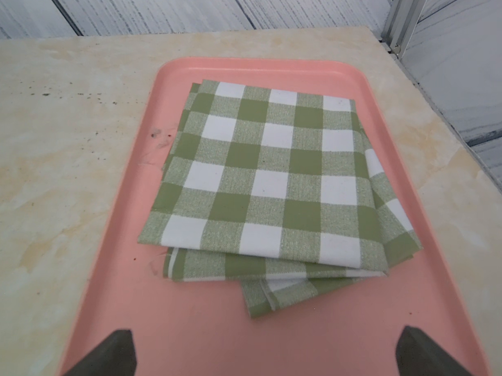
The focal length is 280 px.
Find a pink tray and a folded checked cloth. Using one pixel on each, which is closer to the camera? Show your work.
Pink tray: pixel (119, 257), depth ~ 17.6 cm
Folded checked cloth: pixel (277, 172), depth ~ 20.0 cm
Depths: 17.6 < 20.0
Closer to the camera: pink tray
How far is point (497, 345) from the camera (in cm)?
15.7
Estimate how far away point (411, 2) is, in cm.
37.3
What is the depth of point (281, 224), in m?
0.18
